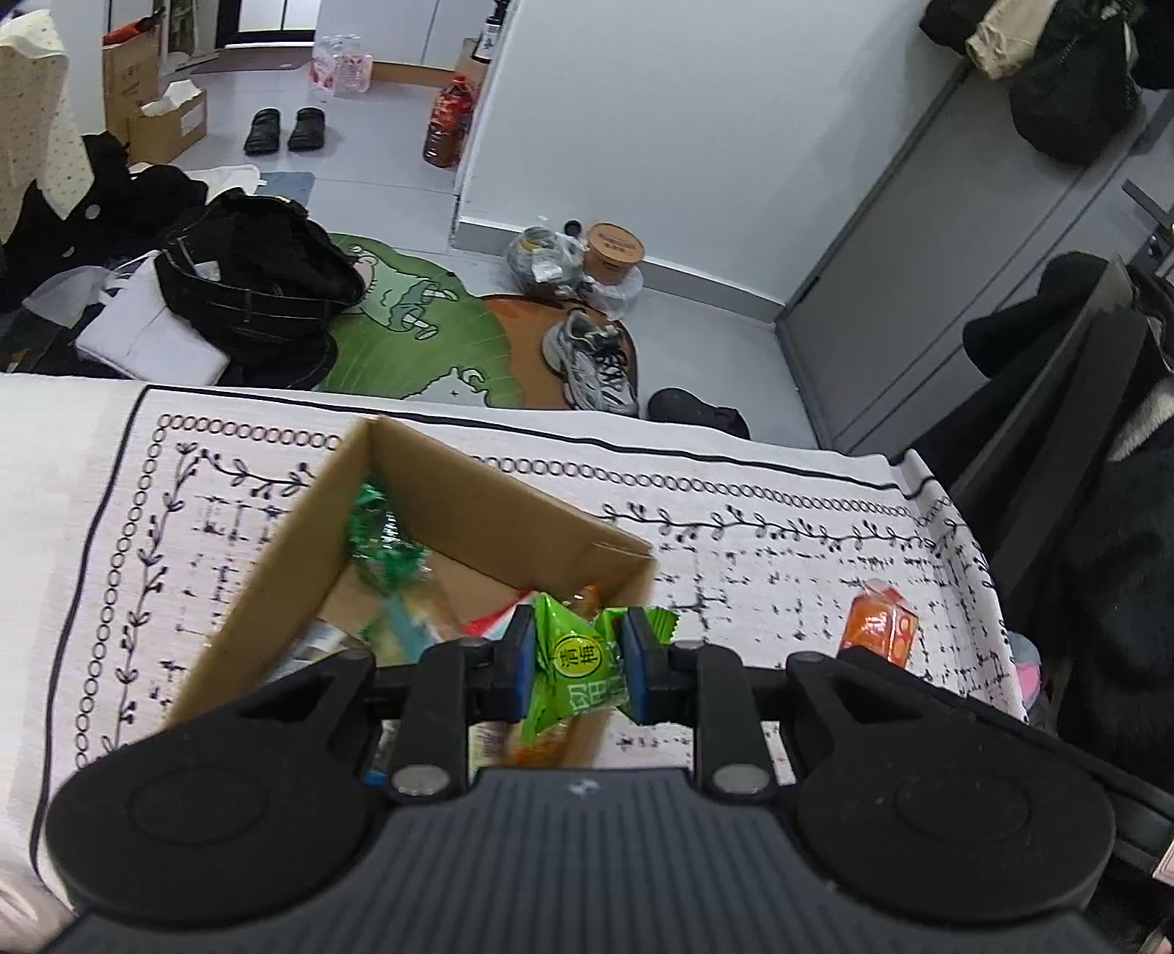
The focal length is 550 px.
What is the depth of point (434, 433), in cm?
35.4
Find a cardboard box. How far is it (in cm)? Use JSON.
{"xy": [495, 534], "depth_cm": 27.6}
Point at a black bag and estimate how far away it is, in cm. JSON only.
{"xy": [258, 279], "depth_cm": 73.7}
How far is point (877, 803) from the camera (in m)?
0.05
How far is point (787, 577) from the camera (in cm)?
37.2
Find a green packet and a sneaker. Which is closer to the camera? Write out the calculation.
Green packet: pixel (577, 654), depth ≈ 13.6 cm
Sneaker: pixel (585, 352), depth ≈ 97.4 cm
Comparison: 13.6 < 97.4
Answer: green packet
